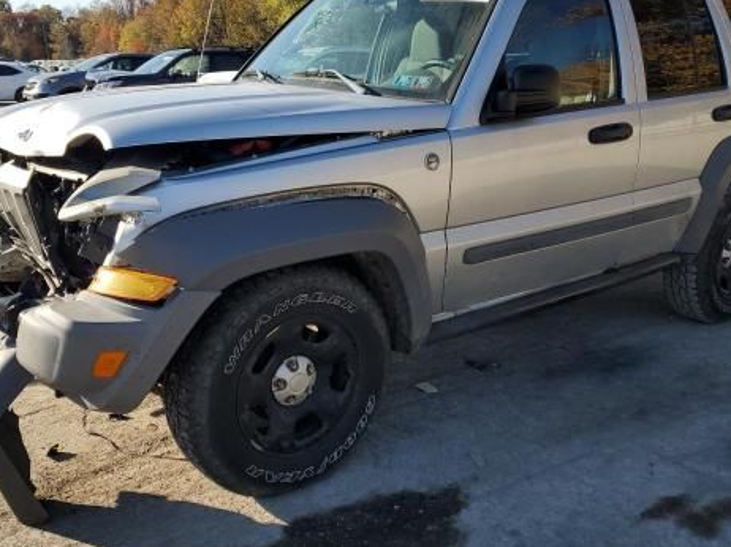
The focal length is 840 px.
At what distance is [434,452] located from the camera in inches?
144

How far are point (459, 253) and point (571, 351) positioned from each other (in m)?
1.52

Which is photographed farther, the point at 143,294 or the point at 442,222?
the point at 442,222

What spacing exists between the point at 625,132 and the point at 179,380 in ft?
8.43

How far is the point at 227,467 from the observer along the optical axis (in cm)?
309

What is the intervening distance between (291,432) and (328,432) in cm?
17

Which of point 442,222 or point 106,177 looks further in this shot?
point 442,222

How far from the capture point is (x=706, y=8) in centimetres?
486

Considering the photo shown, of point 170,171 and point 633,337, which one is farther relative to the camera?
point 633,337

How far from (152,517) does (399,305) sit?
1.25m

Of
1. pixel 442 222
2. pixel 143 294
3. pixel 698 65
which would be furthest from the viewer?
pixel 698 65

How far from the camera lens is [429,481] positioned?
135 inches

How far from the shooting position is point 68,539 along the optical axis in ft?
9.97

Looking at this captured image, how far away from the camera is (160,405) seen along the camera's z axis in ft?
13.4

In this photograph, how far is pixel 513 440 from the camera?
379 centimetres

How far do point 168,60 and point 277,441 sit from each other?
1604 centimetres

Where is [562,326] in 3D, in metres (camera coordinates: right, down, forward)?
(1.21, 0.32, 5.25)

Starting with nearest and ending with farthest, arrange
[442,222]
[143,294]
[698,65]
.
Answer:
[143,294], [442,222], [698,65]

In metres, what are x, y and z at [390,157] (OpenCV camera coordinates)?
(0.10, -0.46, 3.32)

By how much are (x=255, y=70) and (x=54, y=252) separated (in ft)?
5.99

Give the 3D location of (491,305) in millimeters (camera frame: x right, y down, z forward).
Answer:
(583, 149, 3945)

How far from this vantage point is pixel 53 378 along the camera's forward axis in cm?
273

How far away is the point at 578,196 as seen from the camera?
4.12 meters
